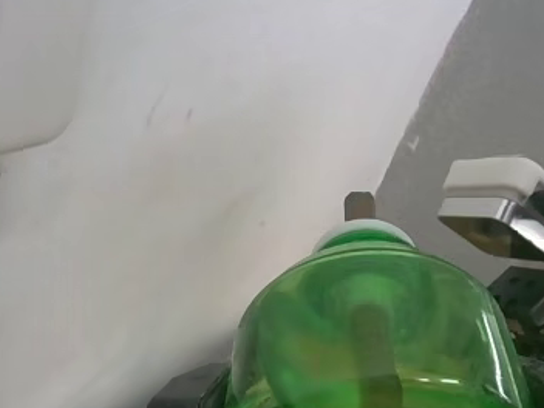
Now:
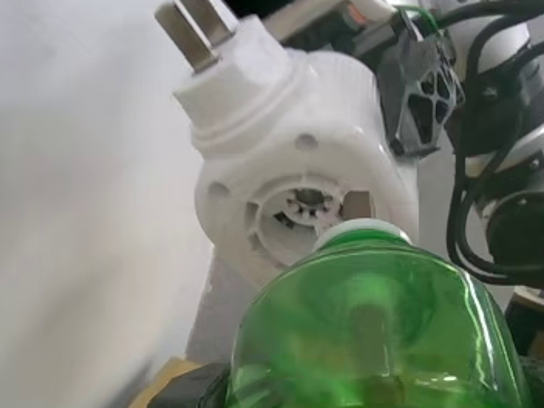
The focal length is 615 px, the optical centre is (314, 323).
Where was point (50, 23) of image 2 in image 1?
out of view
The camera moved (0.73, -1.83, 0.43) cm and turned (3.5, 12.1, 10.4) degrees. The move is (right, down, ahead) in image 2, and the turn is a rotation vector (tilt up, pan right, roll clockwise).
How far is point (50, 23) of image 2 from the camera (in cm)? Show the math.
In image 1: out of view, so can't triangulate
Depth by eye ≈ 27.3 cm
